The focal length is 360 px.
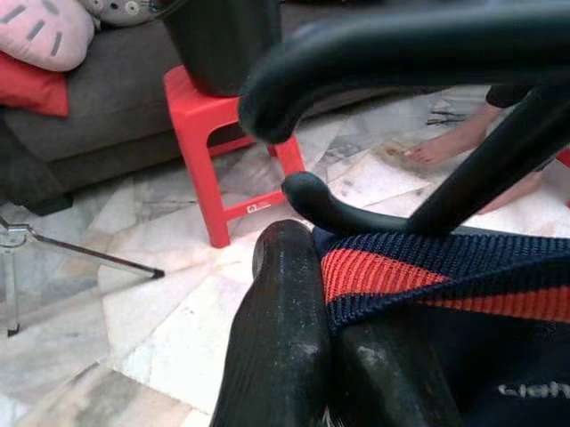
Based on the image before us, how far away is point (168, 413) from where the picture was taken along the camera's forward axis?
770 millimetres

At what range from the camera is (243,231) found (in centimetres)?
107.1

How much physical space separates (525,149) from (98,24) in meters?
1.35

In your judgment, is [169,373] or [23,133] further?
[23,133]

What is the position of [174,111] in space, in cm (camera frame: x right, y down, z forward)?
(-25.7, -23.7, 81.7)

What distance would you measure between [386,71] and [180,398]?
34.61 inches

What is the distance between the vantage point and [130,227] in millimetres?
1132

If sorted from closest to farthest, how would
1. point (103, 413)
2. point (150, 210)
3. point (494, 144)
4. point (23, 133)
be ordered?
point (494, 144)
point (103, 413)
point (23, 133)
point (150, 210)

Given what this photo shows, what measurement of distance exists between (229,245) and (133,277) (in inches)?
10.98

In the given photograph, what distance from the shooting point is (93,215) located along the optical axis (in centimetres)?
118.5

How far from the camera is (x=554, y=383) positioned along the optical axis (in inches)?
3.41

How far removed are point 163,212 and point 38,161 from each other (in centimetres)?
37.9

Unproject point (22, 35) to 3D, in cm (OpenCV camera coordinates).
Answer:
(-62.5, -42.8, 85.2)

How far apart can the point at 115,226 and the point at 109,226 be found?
1.8cm

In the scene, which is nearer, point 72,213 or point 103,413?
point 103,413

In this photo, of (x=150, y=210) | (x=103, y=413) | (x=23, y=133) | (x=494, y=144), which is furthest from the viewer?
(x=150, y=210)

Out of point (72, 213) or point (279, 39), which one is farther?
point (72, 213)

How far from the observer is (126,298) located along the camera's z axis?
0.96m

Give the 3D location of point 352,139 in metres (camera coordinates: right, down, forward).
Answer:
(0.232, -0.274, 1.293)

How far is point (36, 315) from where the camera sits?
3.144 ft

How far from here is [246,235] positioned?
1060 mm

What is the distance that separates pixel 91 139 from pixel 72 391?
0.66m

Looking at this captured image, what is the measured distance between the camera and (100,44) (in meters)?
1.04
